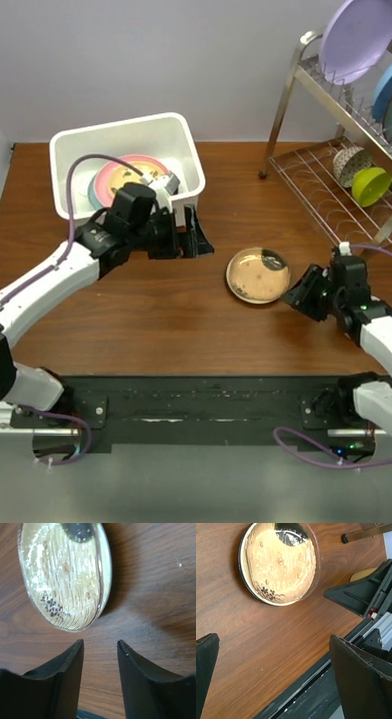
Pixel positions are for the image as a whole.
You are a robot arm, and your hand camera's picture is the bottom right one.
- forward end effector travel left to the plate seen at [280, 558]: 8.5 inches.
- TCP lateral offset to the plate seen at [280, 558]: 0.1 inches right.
